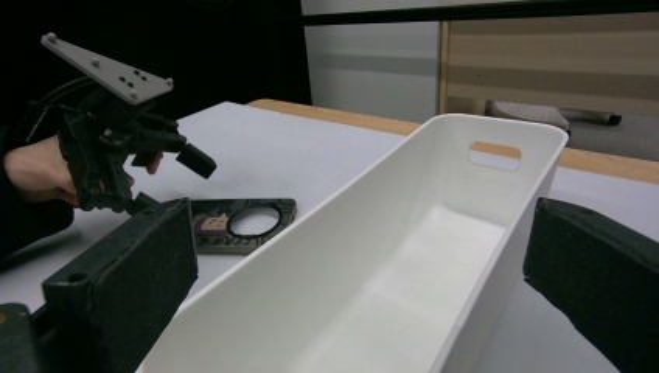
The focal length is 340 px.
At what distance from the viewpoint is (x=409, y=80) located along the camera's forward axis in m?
1.523

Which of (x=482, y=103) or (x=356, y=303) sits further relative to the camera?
(x=482, y=103)

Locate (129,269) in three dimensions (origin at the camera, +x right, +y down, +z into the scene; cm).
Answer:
(-3.7, 1.6, 6.3)

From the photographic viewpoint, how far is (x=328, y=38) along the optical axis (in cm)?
166.3

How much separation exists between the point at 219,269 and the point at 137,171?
288 millimetres

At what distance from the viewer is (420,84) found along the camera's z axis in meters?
1.505

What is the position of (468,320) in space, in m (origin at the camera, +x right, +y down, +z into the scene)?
(0.052, 0.050, 0.125)

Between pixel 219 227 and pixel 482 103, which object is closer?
pixel 219 227

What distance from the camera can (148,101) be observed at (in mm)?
291

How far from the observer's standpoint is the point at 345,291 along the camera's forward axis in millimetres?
236

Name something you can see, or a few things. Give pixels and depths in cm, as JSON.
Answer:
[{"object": "bin", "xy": [350, 187], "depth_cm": 20.9}, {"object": "case", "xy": [240, 224], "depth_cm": 34.6}]

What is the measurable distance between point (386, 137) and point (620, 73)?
106.5cm

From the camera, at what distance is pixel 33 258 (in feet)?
1.118

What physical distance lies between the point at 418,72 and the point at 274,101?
0.936 metres

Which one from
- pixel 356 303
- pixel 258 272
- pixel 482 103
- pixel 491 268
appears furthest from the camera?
pixel 482 103

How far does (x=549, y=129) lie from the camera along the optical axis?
243 millimetres

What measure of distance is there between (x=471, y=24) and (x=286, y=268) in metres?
1.382

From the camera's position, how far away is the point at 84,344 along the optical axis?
55mm
